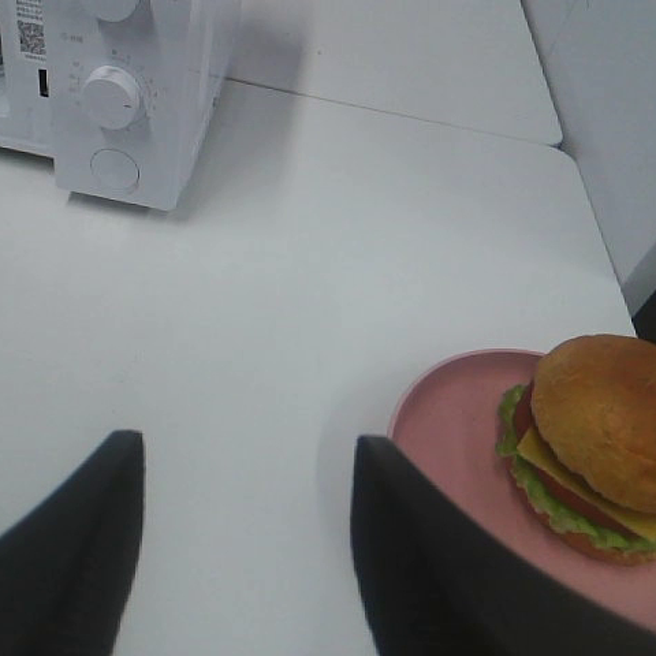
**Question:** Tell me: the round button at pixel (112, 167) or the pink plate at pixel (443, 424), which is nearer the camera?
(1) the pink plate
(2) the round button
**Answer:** (1)

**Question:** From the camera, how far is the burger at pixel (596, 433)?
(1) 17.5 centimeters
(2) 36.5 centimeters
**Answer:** (2)

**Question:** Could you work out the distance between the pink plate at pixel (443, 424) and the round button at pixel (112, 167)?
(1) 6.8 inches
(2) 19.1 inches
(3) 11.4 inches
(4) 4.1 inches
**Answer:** (3)

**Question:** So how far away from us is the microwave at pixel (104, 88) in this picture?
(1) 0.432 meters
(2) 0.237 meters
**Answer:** (1)

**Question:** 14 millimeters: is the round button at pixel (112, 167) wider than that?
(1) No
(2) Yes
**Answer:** (2)

